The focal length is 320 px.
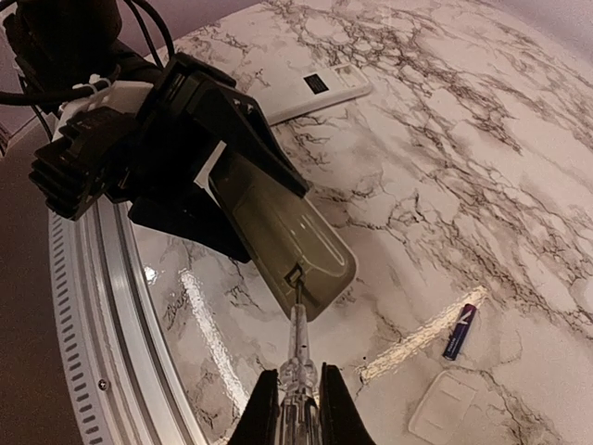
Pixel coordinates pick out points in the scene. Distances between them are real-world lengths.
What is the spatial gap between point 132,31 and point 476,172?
25.30 inches

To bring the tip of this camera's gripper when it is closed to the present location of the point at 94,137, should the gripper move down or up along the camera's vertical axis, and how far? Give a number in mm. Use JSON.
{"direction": "up", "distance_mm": 81}

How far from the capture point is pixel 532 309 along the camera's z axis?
19.7cm

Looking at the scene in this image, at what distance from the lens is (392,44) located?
1.281 feet

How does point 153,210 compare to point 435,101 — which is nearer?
point 153,210

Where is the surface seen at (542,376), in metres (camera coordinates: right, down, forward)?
(0.193, 0.119, 0.170)

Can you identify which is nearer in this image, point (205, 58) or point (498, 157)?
point (498, 157)

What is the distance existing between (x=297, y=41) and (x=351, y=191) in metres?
0.286

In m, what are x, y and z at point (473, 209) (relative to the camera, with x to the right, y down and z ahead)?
(0.162, -0.010, 0.250)

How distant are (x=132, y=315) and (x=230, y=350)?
102 millimetres

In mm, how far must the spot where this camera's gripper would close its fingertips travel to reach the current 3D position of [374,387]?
136

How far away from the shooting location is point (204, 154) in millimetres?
212

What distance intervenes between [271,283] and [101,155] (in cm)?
10.9

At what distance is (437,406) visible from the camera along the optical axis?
181 mm

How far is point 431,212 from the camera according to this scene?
256 millimetres

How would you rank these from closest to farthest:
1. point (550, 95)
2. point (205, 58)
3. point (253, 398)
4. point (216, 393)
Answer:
point (253, 398) < point (216, 393) < point (550, 95) < point (205, 58)

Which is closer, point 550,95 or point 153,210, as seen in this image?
point 153,210

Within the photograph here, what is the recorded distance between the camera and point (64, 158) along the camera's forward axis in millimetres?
89

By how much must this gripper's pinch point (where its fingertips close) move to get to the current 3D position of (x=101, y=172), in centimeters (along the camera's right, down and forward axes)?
(-7.8, -7.0, 1.9)

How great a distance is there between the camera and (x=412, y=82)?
34.1 centimetres

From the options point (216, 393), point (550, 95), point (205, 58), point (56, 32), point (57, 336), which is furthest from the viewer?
point (205, 58)

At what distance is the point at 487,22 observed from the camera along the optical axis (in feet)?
1.310

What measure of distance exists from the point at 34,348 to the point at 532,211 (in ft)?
1.726

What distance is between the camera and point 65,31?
126 mm

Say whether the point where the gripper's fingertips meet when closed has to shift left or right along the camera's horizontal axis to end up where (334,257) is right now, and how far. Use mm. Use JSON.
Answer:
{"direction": "right", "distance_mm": 19}

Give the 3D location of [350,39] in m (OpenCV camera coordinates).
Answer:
(0.089, -0.263, 0.409)

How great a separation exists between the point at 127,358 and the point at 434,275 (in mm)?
266
